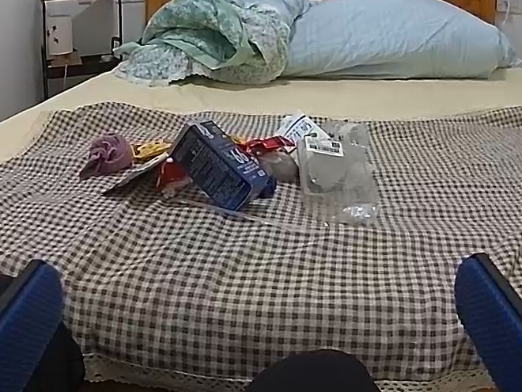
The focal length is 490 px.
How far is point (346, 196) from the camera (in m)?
0.73
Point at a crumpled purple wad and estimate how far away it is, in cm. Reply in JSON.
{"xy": [107, 152], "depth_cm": 81.7}
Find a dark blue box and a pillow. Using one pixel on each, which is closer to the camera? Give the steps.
Dark blue box: at (225, 164), depth ≈ 64.6 cm
Pillow: at (389, 38), depth ≈ 167.3 cm
Compare the depths: 64.6 < 167.3
Answer: dark blue box
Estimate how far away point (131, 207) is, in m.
0.68
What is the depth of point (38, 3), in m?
2.23
